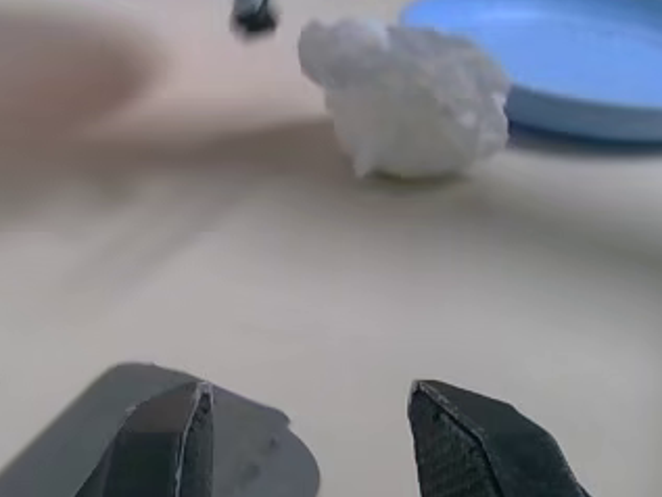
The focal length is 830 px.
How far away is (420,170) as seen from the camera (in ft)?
1.114

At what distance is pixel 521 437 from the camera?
78mm

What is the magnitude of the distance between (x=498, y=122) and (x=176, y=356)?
17.5cm

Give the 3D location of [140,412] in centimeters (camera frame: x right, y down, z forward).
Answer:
(-2.0, 1.7, 8.3)

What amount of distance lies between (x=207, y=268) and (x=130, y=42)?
221 mm

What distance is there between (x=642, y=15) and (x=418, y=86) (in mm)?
258

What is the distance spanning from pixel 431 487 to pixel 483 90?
0.265 meters

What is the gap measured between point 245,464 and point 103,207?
0.142 meters

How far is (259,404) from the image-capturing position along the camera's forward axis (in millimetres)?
213

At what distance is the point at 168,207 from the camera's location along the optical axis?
0.304m

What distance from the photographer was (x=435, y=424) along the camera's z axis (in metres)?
0.089

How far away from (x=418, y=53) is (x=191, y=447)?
0.887ft

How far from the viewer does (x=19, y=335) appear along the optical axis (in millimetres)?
232

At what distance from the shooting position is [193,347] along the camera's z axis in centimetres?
23.4

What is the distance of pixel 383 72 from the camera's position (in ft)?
1.053

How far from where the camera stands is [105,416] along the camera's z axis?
205 millimetres

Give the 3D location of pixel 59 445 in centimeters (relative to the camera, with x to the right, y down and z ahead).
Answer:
(-6.7, 4.9, 19.4)

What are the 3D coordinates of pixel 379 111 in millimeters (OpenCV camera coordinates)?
(17, -51, 325)
